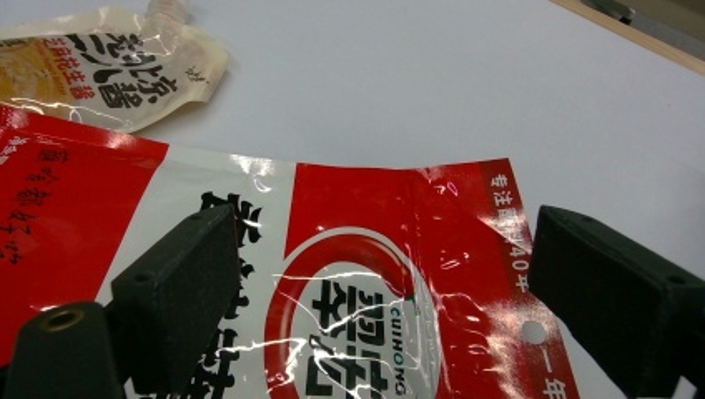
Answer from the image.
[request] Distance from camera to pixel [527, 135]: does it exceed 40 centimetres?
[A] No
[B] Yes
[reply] A
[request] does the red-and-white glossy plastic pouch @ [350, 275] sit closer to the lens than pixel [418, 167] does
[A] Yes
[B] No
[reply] A
